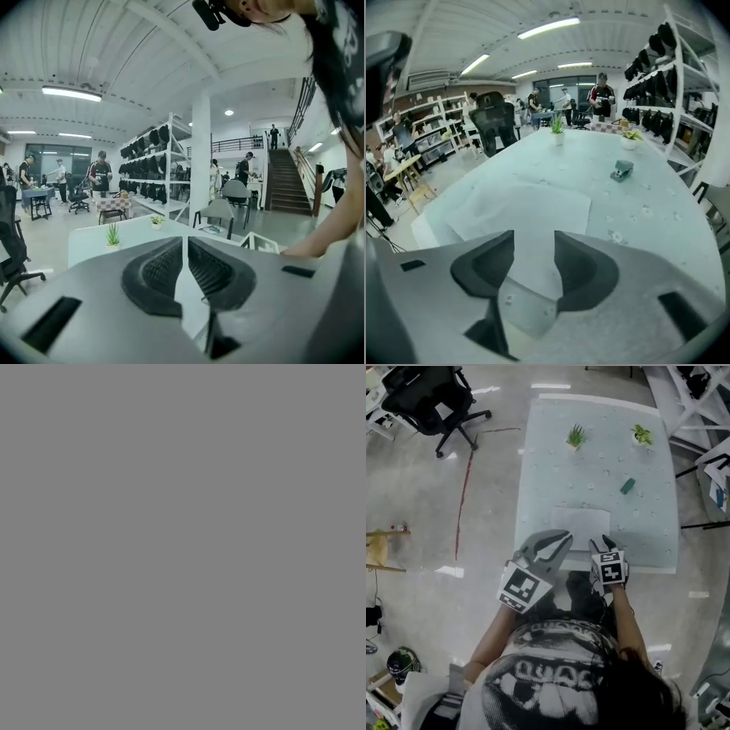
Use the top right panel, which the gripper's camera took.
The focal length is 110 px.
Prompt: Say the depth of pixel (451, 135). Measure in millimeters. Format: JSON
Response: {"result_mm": 2398}

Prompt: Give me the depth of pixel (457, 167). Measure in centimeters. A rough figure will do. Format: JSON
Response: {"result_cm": 201}

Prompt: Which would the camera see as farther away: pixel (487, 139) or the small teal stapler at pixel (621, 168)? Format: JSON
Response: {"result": "pixel (487, 139)"}

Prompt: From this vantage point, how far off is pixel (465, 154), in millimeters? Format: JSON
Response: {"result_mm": 2590}

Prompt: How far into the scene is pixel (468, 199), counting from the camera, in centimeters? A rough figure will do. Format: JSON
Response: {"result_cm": 18}

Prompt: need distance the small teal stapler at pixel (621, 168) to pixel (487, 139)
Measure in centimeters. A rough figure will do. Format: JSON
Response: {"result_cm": 145}

